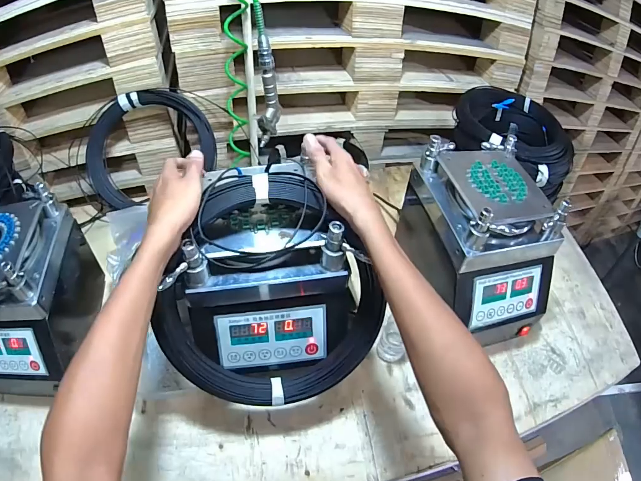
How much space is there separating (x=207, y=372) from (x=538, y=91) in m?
1.238

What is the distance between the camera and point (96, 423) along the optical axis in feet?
0.775

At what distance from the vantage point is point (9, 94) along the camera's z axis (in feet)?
2.241

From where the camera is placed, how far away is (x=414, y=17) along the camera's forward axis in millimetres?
906

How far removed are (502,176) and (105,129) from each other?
2.844 ft

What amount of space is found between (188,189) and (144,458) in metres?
0.438

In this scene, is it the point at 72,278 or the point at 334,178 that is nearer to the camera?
the point at 334,178

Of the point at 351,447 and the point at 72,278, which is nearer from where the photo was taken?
the point at 351,447

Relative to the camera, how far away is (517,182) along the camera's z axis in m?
0.573

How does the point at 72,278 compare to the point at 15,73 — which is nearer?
the point at 72,278

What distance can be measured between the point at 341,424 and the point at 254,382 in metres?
0.192

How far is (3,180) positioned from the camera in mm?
614

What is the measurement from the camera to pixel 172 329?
0.444m

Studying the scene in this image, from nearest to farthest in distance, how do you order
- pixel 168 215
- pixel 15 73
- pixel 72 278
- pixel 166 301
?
1. pixel 168 215
2. pixel 166 301
3. pixel 72 278
4. pixel 15 73

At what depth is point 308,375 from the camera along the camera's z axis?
50.4 cm

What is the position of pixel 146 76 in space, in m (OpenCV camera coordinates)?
(-0.395, -0.392, 0.767)

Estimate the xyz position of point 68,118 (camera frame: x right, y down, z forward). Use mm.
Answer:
(-632, -320, 783)

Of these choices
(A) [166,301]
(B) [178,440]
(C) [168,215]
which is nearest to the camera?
(C) [168,215]

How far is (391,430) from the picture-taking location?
569 millimetres

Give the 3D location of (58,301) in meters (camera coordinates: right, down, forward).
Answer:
(-0.491, 0.118, 0.593)

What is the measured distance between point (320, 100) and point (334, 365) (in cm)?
80.3

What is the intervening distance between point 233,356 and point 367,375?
0.254m

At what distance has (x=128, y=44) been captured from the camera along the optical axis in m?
0.712
